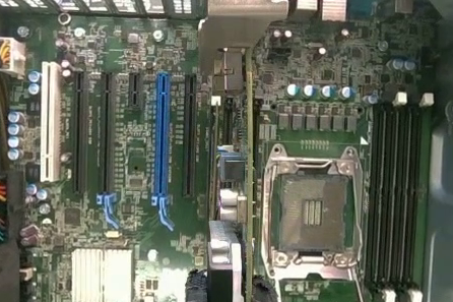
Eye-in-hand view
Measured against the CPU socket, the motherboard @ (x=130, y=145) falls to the left in the image.
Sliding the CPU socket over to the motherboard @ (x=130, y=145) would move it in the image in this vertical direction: up.
